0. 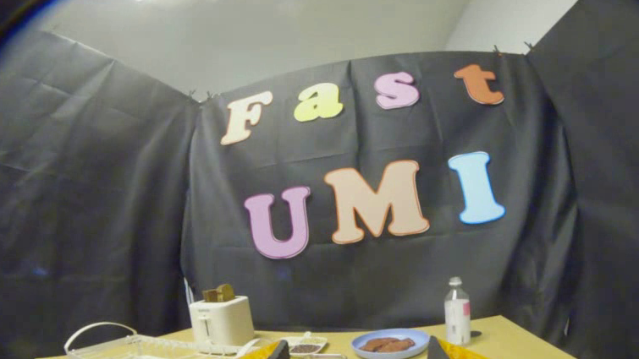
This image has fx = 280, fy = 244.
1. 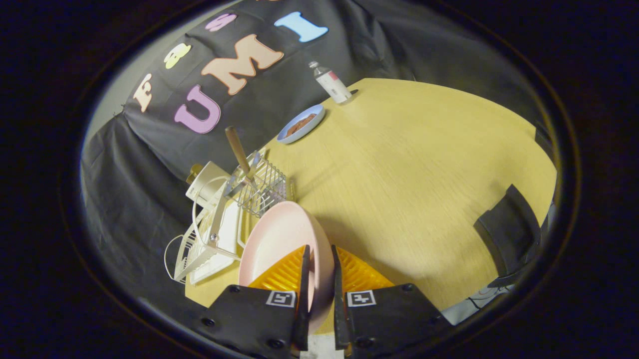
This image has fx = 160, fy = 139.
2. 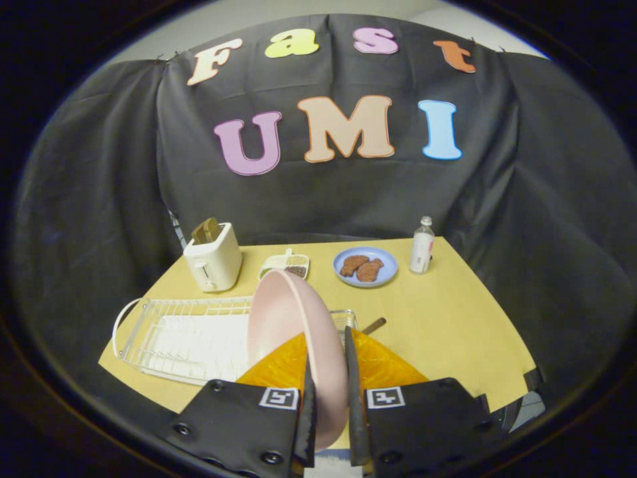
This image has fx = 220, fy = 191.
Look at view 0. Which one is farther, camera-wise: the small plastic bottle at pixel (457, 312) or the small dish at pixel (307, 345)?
I think the small dish.
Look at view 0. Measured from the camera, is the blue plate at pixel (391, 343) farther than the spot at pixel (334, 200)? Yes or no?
no
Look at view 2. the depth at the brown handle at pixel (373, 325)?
About 0.449 m from the camera.
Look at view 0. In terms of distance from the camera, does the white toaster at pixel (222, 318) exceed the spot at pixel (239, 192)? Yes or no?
no
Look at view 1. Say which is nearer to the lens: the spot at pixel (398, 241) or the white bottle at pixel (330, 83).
The spot at pixel (398, 241) is in front.
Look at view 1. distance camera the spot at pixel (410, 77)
The depth is 0.530 m.
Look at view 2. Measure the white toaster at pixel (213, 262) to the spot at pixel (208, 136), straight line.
It comes to 0.657 m.
